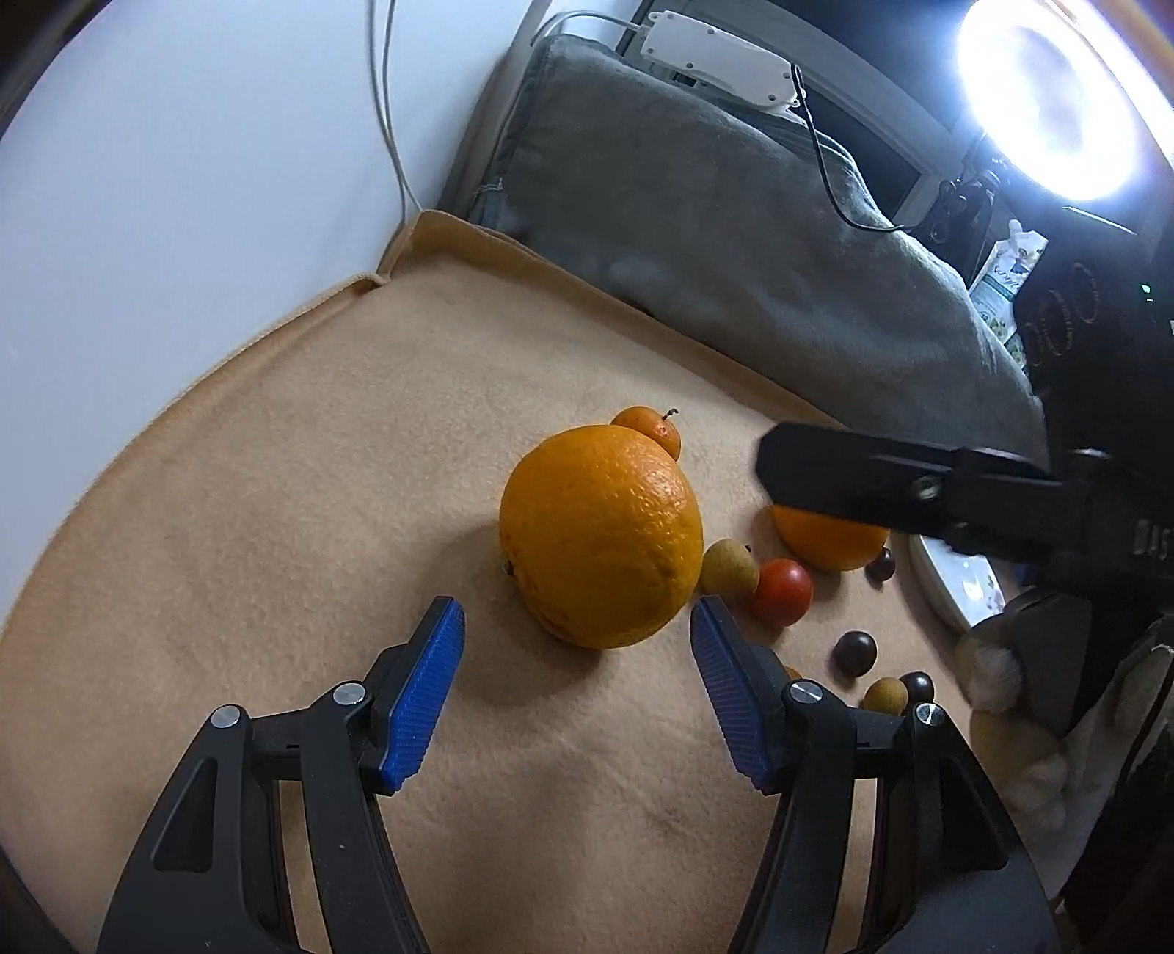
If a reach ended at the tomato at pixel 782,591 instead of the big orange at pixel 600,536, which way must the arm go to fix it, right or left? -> left
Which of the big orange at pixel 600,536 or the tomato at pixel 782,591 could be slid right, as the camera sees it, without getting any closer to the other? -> the tomato
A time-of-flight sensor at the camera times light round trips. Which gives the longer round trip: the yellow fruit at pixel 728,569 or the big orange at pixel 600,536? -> the yellow fruit
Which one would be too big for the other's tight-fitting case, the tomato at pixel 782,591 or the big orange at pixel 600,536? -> the big orange
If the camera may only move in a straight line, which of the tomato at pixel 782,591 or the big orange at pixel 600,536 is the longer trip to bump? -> the tomato
